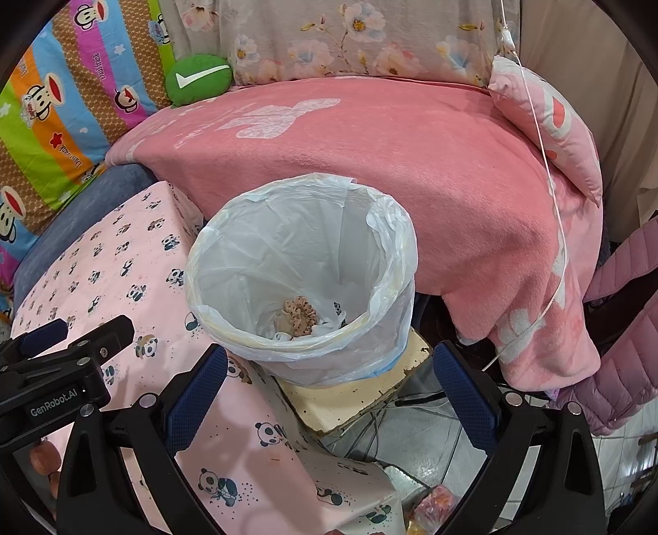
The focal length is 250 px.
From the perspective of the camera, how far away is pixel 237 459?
0.478 ft

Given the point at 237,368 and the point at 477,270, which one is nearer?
the point at 237,368

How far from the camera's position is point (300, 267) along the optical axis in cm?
44.4

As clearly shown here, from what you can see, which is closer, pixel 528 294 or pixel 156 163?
pixel 528 294

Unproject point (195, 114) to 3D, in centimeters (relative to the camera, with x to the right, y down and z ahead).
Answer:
(-46.8, -56.3, 66.0)

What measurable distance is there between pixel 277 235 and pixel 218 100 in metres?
0.82

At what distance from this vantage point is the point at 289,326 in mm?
405

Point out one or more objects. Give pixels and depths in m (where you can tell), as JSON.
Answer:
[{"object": "pink blanket", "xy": [411, 156], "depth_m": 0.315}, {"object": "thin white cord", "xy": [557, 211]}, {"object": "clear plastic bag", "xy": [300, 268]}, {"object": "cream block", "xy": [353, 395], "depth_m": 0.395}, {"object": "panda-print table", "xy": [107, 280]}]

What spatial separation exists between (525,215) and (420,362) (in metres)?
0.30

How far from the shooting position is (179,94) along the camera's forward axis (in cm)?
84.0

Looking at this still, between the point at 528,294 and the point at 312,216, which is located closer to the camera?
the point at 528,294

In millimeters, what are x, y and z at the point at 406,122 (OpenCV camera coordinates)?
(140, -286, 394)

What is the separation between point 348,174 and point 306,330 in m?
0.25

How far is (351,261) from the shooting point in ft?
1.31

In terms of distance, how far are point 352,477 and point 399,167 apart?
0.36 meters

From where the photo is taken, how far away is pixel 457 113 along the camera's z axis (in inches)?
16.42

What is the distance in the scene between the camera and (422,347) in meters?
0.43

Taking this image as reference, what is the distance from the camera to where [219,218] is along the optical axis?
297 millimetres
